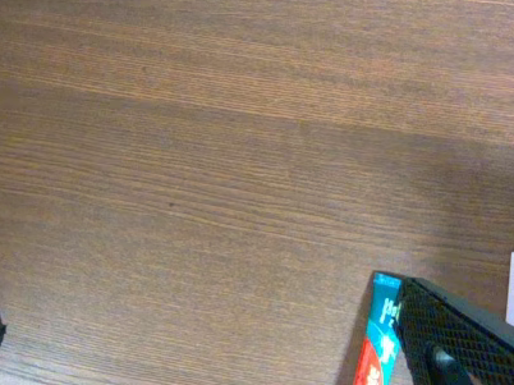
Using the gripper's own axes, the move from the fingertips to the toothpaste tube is 14.1 centimetres right, 20.3 centimetres down and 15.4 centimetres forward.
